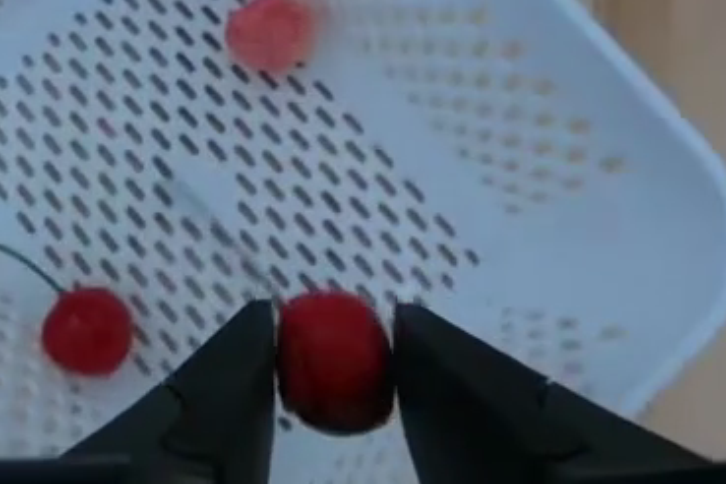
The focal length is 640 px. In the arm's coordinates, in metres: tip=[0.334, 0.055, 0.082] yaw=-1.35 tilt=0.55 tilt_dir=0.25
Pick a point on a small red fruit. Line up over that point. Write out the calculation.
Small red fruit: at (331, 361)
Where the gripper would land: (334, 338)
Error right in the image: about -0.002 m
Error up in the image: about -0.004 m
Image right, in the arm's axes = (cos(yaw), sin(yaw)) = (cos(-1.35), sin(-1.35)) = (0.219, -0.976)
Image up, in the arm's axes = (-sin(yaw), cos(yaw)) = (0.976, 0.219)
Move = error right * image right + error up * image up = -0.002 * (0.219, -0.976) + (-0.004) * (0.976, 0.219) = (-0.004, 0.001) m
Goal = tip + move = (0.334, 0.055) + (-0.004, 0.001) = (0.330, 0.056) m
Distance to move = sqrt((-0.004)^2 + 0.001^2) = 0.004 m
Lined up before the move (within 0.02 m)? 0.004 < 0.02, so yes
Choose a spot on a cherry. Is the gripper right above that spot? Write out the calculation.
Cherry: at (89, 333)
Where the gripper would land: (334, 338)
Error right in the image: about -0.065 m
Error up in the image: about 0.003 m
Image right, in the arm's axes = (cos(yaw), sin(yaw)) = (cos(-1.35), sin(-1.35)) = (0.219, -0.976)
Image up, in the arm's axes = (-sin(yaw), cos(yaw)) = (0.976, 0.219)
Move = error right * image right + error up * image up = -0.065 * (0.219, -0.976) + 0.003 * (0.976, 0.219) = (-0.011, 0.064) m
Goal = tip + move = (0.334, 0.055) + (-0.011, 0.064) = (0.323, 0.119) m
Distance to move = sqrt((-0.011)^2 + 0.064^2) = 0.065 m
Lined up (within 0.02 m)? 0.065 >= 0.02, so no
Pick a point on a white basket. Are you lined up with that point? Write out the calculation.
White basket: at (626, 162)
Where the gripper would land: (334, 338)
Error right in the image: about 0.060 m
Error up in the image: about 0.035 m
Image right, in the arm's axes = (cos(yaw), sin(yaw)) = (cos(-1.35), sin(-1.35)) = (0.219, -0.976)
Image up, in the arm's axes = (-sin(yaw), cos(yaw)) = (0.976, 0.219)
Move = error right * image right + error up * image up = 0.060 * (0.219, -0.976) + 0.035 * (0.976, 0.219) = (0.047, -0.051) m
Goal = tip + move = (0.334, 0.055) + (0.047, -0.051) = (0.381, 0.004) m
Distance to move = sqrt(0.047^2 + (-0.051)^2) = 0.069 m
Lined up (within 0.02 m)? 0.069 >= 0.02, so no
